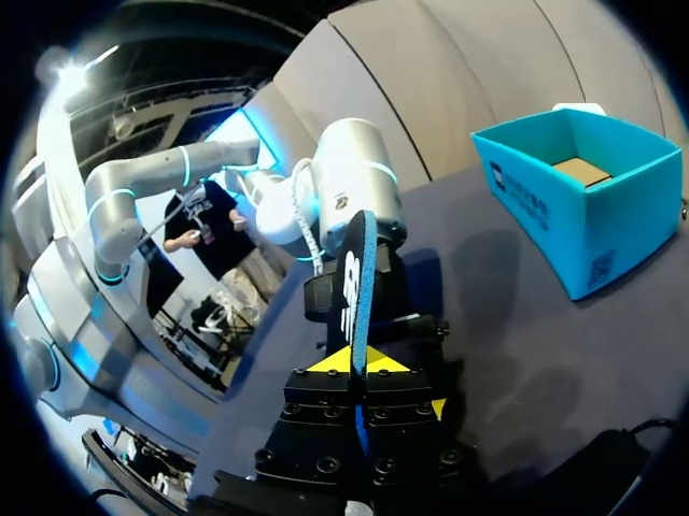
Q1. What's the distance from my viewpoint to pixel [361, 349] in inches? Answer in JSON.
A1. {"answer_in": 4}

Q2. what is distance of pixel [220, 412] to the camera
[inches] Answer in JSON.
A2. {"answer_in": 13}

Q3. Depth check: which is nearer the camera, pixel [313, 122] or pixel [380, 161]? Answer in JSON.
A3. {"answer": "pixel [380, 161]"}

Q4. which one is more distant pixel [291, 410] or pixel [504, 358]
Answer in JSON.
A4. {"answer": "pixel [504, 358]"}

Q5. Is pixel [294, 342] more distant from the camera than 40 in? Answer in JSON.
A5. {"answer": false}

